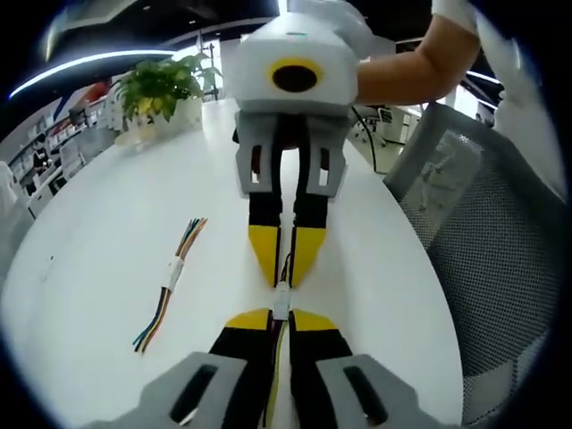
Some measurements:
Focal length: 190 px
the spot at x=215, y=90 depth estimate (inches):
64
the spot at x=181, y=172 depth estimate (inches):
12
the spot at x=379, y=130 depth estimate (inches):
109
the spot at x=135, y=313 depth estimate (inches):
5
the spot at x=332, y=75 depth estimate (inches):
3
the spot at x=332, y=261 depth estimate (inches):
7
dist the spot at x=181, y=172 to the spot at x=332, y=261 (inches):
12
